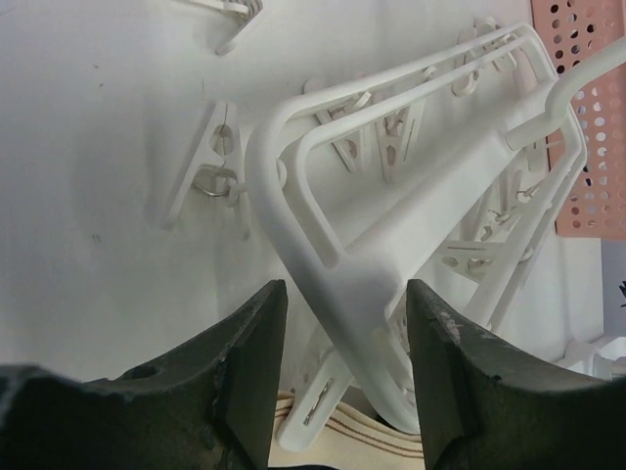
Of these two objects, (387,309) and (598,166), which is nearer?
(387,309)

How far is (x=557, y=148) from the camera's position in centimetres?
42.4

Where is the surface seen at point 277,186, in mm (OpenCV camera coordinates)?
(-11, -15, 132)

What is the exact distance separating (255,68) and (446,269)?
7.30 inches

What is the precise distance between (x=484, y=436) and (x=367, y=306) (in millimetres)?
81

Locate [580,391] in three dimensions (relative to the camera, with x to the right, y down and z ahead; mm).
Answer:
(26, 15, 38)

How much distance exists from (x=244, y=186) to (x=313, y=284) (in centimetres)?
7.0

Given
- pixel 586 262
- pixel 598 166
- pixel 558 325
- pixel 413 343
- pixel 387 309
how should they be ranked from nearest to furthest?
pixel 413 343 < pixel 387 309 < pixel 598 166 < pixel 558 325 < pixel 586 262

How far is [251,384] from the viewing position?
9.4cm

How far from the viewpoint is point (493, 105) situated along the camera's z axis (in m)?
0.347

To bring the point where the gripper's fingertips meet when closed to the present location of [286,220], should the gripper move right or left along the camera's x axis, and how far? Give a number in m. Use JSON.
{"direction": "left", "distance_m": 0.020}

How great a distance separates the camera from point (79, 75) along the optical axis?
14.5cm

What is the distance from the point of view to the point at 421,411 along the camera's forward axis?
114mm

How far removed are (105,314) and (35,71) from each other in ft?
0.260

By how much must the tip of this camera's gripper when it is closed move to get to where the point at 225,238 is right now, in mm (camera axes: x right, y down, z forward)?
(-48, -17, 30)

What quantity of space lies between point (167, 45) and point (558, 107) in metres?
0.189

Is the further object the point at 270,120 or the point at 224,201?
the point at 224,201

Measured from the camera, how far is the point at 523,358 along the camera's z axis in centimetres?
7.7

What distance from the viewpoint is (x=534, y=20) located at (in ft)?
1.378

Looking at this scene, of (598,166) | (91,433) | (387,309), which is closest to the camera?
(91,433)

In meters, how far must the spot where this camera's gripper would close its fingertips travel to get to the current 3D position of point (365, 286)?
0.009

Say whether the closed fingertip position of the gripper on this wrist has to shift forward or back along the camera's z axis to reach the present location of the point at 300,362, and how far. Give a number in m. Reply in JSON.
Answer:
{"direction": "forward", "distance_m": 0.052}

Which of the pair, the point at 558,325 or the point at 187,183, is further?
the point at 558,325

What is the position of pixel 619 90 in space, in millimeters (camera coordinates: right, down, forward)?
(293, -138, 376)

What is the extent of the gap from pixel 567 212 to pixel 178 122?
0.425 meters

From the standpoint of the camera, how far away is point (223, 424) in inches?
2.92

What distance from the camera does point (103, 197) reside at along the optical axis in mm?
149
